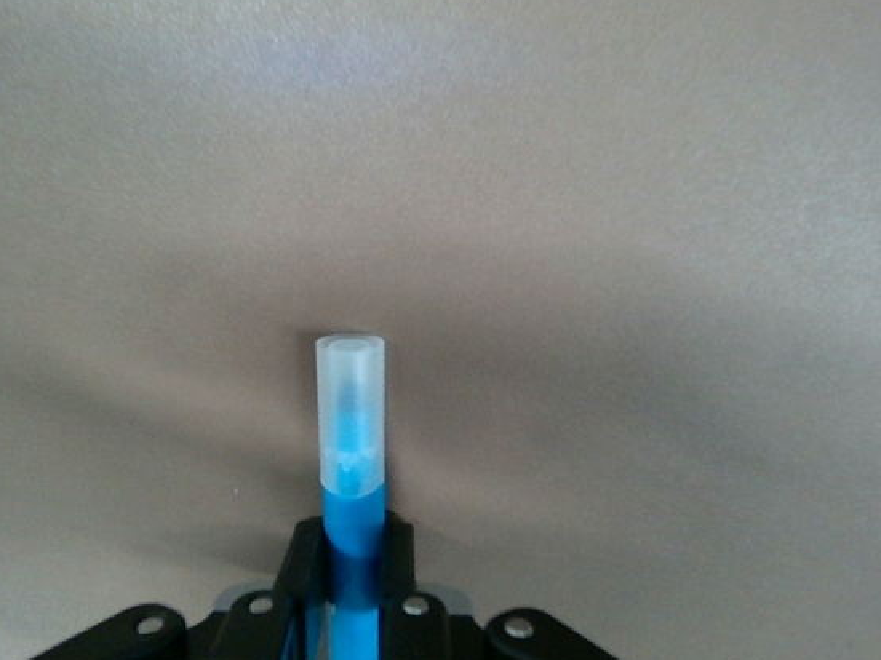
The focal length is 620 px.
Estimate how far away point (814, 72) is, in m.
0.13
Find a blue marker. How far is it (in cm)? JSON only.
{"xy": [350, 360], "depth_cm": 13.4}
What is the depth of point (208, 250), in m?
0.14
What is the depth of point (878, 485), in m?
0.15
